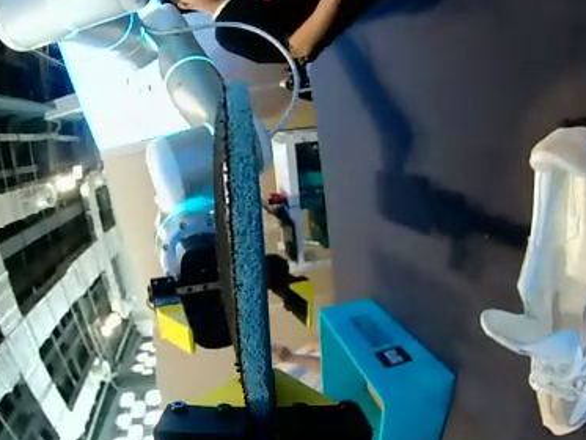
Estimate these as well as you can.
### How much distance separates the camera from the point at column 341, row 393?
846 millimeters

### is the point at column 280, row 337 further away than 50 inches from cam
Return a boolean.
true

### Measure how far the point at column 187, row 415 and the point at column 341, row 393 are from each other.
901 millimeters

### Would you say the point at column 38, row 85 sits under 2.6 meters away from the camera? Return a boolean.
false

